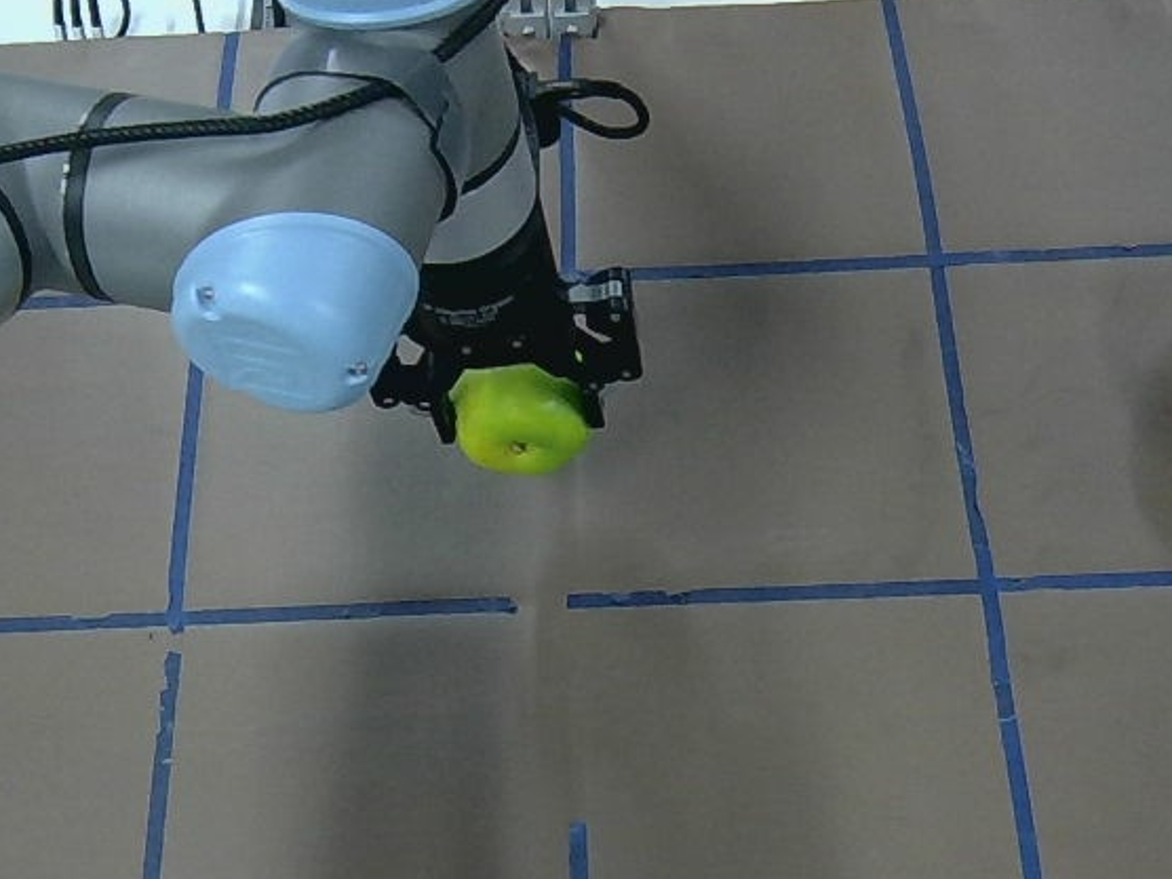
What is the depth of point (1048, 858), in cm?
80.4
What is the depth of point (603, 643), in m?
0.869
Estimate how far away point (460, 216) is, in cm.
61.0
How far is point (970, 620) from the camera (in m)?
0.865
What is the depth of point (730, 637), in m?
0.869
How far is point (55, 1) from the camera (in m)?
1.188
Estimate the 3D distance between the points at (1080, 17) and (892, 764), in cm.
58.5
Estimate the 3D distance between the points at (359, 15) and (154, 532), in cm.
46.7
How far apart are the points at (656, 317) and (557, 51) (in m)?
0.236
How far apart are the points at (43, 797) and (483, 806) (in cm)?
25.7
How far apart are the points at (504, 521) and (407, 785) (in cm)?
17.7
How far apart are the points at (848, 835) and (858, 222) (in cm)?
42.4
